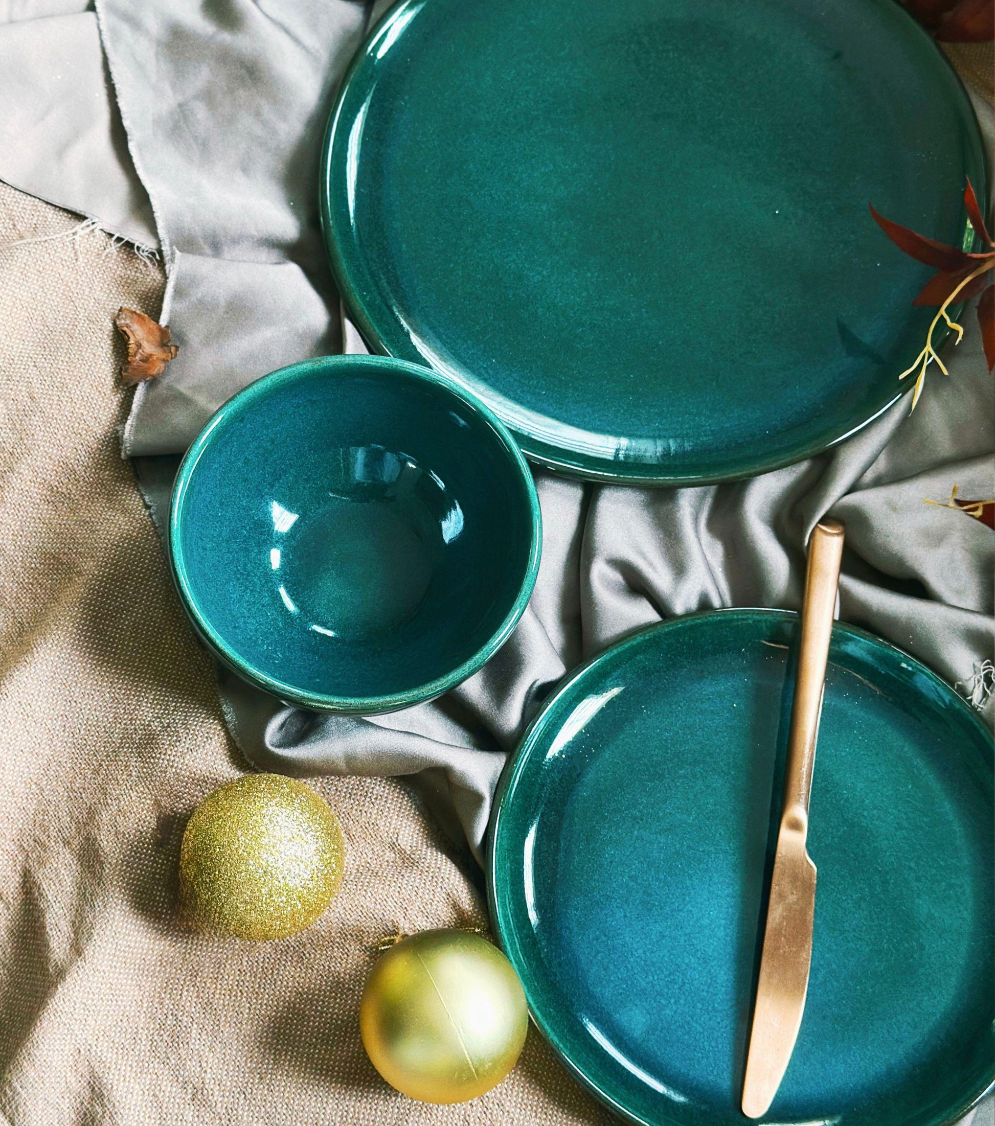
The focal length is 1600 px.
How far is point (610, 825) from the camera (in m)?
0.617
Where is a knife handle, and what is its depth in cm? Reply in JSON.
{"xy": [811, 669], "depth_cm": 60.9}
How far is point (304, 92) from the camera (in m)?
0.650
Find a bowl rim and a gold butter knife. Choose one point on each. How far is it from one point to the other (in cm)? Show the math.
Bowl rim: pixel (292, 689), depth ≈ 57.9 cm
Gold butter knife: pixel (792, 840), depth ≈ 60.2 cm
Gap across the image ≈ 19.5 cm
Depth gap = 60.2 - 57.9 = 2.3 cm
Total distance = √(gap across the image² + depth gap²) = √(19.5² + 2.3²) = 19.6 cm
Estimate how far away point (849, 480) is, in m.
0.644
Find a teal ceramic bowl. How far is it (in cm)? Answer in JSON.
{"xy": [355, 535], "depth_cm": 64.8}
